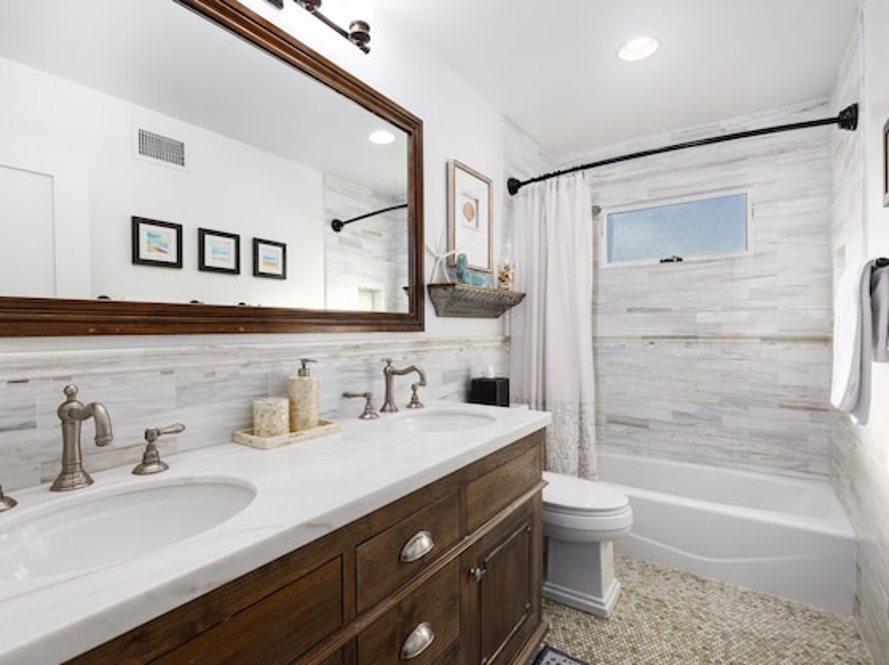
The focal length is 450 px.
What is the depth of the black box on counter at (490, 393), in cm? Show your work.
Endpoints: (466, 392), (509, 392)
Physical size ≈ 21.6 cm
Size in pixels = 509 − 466 = 43 px
Distance = focal length × physical size ÷ size in pixels = 450 × 21.6 ÷ 43 = 226.0 cm
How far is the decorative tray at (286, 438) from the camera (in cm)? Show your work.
Endpoints: (233, 441), (339, 429)
Physical size ≈ 29.7 cm
Size in pixels = √((339 − 233)² + (441 − 429)²) = 107 px
Distance = focal length × physical size ÷ size in pixels = 450 × 29.7 ÷ 107 = 124.9 cm
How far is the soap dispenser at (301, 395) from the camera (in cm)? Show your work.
Endpoints: (302, 358), (306, 430)
Physical size ≈ 21.7 cm
Size in pixels = √((306 − 302)² + (430 − 358)²) = 72 px
Distance = focal length × physical size ÷ size in pixels = 450 × 21.7 ÷ 72 = 135.6 cm
